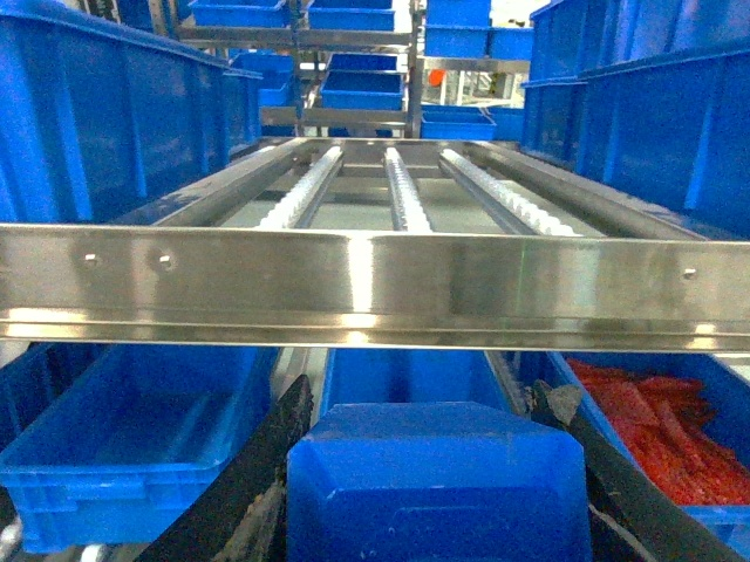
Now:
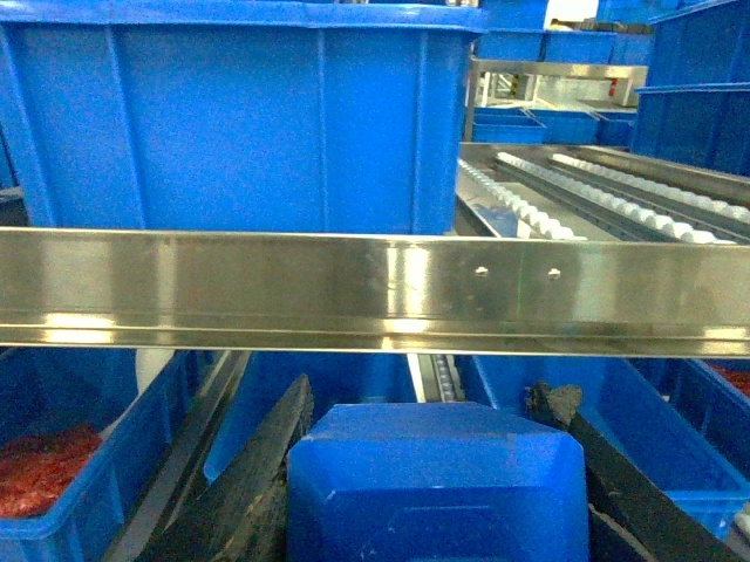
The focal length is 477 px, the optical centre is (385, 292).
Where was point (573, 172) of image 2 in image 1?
[450, 167]
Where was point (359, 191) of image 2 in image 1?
out of view
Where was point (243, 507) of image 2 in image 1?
on the gripper
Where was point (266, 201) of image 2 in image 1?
out of view
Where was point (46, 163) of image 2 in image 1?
out of view
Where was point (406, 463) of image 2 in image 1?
on the gripper
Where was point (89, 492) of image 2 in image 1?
out of view
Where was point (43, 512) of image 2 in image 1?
out of view
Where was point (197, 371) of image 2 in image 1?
[72, 369]
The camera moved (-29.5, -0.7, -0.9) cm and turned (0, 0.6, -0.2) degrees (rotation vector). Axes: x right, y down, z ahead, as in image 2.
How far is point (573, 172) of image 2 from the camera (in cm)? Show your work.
Match in image 1: (450, 167)
Lens distortion: small
Without the rotation = (450, 167) rotated by (0, -0.6, 0.2) degrees = (445, 167)
Parallax in x = 445 - 573 = -128 px
Pixels from centre = 445 - 385 = 60 px
Depth = (focal length * move right - pixels from centre * move ahead) / parallax = (477 * (-29.5) - 60 * (-0.9)) / (-128) = (-14071.5 - (-54)) / (-128) = -14017.5 / (-128) = 109.5 cm
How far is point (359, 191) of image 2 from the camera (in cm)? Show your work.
Match in image 1: out of view, so can't triangulate
Depth by eye ~ 34.7 cm
